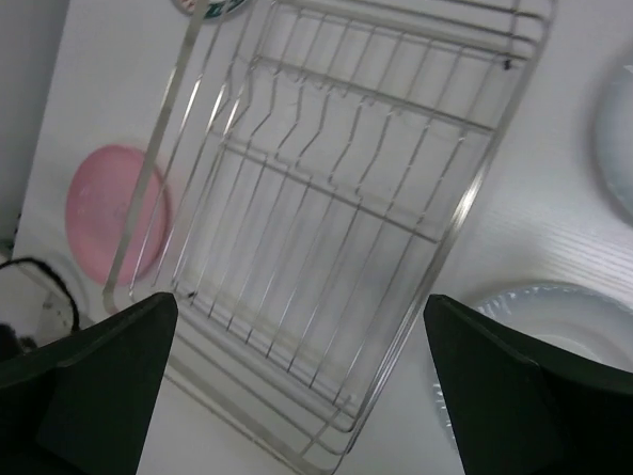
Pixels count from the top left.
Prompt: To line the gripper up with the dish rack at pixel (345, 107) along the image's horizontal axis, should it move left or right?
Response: right

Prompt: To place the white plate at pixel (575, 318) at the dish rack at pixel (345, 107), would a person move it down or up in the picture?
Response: up

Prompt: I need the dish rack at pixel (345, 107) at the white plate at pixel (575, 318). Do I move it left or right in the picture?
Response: right

